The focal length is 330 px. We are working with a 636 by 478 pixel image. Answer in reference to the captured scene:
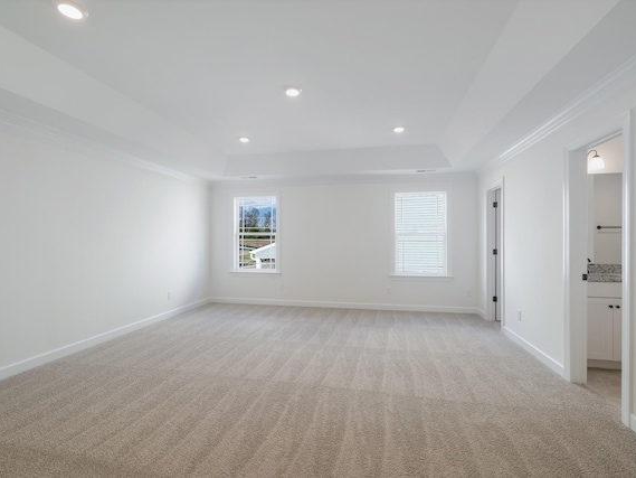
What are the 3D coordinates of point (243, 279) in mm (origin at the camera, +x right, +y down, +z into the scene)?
(-1537, 830, 6742)

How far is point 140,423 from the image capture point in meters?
2.37

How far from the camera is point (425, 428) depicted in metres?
2.31

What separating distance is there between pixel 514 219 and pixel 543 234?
77 cm

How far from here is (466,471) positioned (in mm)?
1872

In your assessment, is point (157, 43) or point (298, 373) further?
point (298, 373)

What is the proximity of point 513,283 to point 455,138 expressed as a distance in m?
2.07

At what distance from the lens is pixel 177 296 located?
5836 mm

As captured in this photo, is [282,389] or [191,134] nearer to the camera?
[282,389]

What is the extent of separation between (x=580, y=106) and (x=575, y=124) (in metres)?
0.20

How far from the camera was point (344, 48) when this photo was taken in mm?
2566

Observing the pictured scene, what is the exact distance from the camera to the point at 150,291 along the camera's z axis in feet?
17.0

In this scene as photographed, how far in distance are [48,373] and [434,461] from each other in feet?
11.9

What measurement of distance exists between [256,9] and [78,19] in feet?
4.02

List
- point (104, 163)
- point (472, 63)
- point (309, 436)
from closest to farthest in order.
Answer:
point (309, 436) → point (472, 63) → point (104, 163)

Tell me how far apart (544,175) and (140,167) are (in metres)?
5.28

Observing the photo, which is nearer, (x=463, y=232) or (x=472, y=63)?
(x=472, y=63)

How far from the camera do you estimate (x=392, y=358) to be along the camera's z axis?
3.67 metres

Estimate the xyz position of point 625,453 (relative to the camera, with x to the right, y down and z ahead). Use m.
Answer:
(1.90, 1.33, 2.02)

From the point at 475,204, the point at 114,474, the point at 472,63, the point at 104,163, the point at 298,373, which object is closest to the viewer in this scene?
the point at 114,474

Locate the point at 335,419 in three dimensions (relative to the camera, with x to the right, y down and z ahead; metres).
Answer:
(0.13, 1.33, 2.43)

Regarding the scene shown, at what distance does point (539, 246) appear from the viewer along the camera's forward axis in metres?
3.64

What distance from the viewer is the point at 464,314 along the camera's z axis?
5779 millimetres
